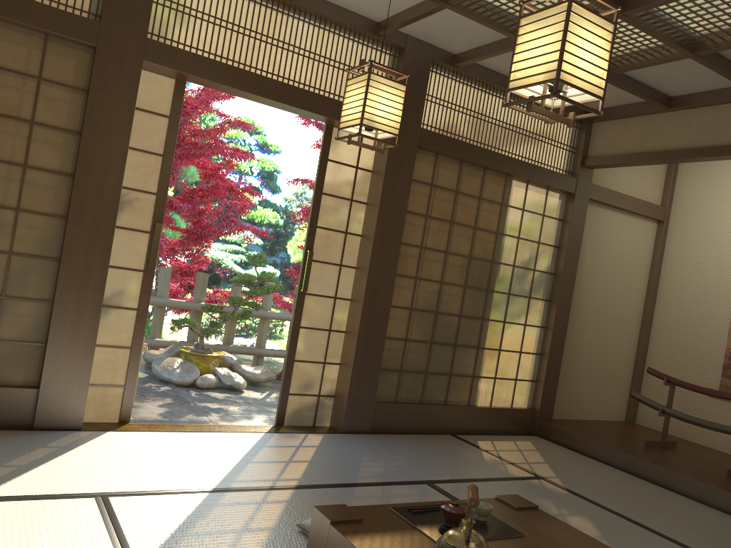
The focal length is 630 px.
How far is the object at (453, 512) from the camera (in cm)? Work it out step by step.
Edge pixels: (440, 510), (466, 510)
Actual size ≈ 9.4 cm
Apparent size = 466 - 440 = 26 px
Distance from the camera = focal length × actual size / apparent size = 630 × 9.4 / 26 = 227.8 cm
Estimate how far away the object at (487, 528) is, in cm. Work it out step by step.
Edge pixels: (393, 512), (523, 534)
Actual size ≈ 48.4 cm
Apparent size = √((523 - 393)² + (534 - 512)²) = 132 px
Distance from the camera = focal length × actual size / apparent size = 630 × 48.4 / 132 = 231.0 cm
